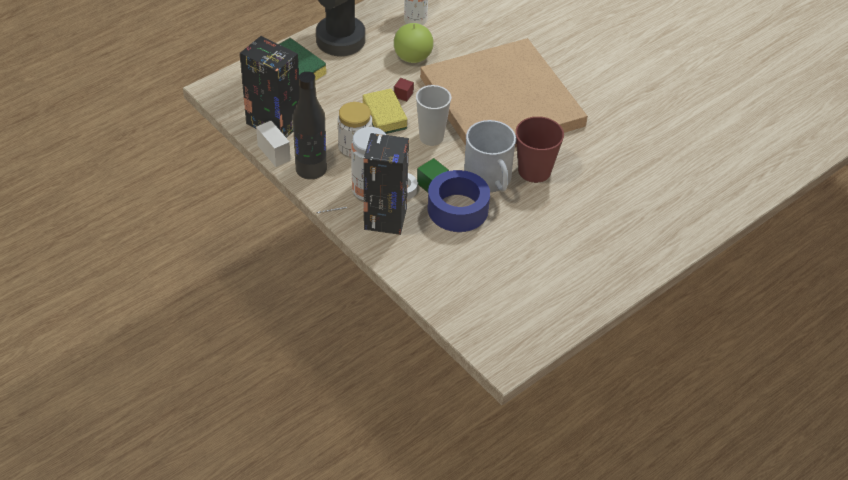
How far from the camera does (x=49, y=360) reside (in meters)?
3.104

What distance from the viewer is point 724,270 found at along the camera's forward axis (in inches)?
132.39

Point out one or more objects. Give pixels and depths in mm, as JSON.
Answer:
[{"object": "mug", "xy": [499, 149], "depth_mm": 2499}]

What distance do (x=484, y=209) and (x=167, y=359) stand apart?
3.556 ft

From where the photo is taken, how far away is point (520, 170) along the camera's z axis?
248.5cm

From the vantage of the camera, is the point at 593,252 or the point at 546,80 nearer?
the point at 593,252

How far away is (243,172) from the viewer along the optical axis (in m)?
3.542

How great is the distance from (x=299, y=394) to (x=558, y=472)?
629 millimetres

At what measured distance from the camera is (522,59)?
268.4cm

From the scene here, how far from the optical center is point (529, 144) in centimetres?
250.2

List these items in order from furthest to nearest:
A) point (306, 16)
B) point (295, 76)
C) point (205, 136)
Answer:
point (306, 16)
point (205, 136)
point (295, 76)

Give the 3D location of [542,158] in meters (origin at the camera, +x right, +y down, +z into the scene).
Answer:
(0.221, -0.152, 2.427)

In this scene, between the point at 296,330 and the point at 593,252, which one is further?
the point at 296,330

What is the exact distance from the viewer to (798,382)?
3.132m

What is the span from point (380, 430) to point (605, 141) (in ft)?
2.928

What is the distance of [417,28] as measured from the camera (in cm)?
266.6

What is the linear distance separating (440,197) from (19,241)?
1.441m

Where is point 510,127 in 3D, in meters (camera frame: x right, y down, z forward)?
(0.169, -0.220, 2.547)
